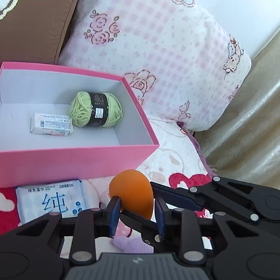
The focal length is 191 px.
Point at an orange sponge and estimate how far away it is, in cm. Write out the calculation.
Position in the image: (131, 194)
Opposite edges: (126, 210), (141, 172)
Apparent span = sqrt((141 - 126)**2 + (210 - 172)**2) = 41 px
Actual span ~ 3.4 cm
Distance = focal length * actual span / apparent span = 191 * 3.4 / 41 = 15.8 cm
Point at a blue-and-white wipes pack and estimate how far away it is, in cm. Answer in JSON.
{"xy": [51, 202], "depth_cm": 28.9}
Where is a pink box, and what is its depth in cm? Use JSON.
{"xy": [74, 163], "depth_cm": 29.1}
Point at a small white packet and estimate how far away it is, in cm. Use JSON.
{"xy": [51, 125], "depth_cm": 36.2}
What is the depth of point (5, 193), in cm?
26.5
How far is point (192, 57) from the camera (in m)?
0.47
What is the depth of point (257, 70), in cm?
69.5
